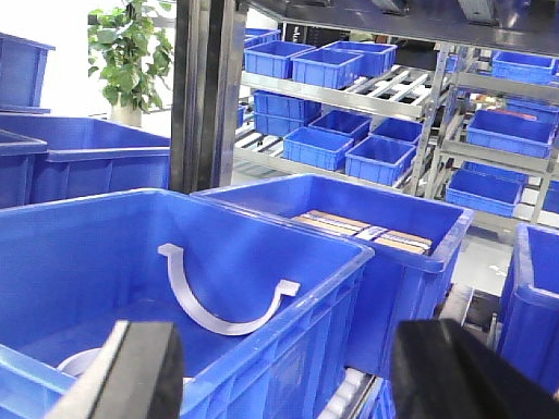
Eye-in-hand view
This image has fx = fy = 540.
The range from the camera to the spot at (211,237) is 704 millimeters.
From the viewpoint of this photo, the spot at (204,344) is 661 millimeters away.
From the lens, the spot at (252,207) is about 915 millimeters away.
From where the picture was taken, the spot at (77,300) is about 640 millimeters away.
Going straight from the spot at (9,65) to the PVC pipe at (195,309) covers 885 millimeters.
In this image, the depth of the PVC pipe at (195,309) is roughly 708 millimeters.
